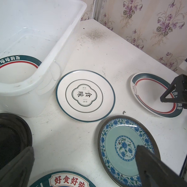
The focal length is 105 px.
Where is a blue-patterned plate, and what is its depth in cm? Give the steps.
Location: (120, 145)
Edges: (108, 174), (142, 125)
Apparent size = sqrt((142 - 108)^2 + (174 - 125)^2) = 60 px
Actual size ≈ 14.6 cm
Depth = focal length * actual size / apparent size = 105 * 14.6 / 60 = 25.6 cm
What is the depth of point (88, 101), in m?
0.324
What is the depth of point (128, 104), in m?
0.342
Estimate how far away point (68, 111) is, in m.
0.291
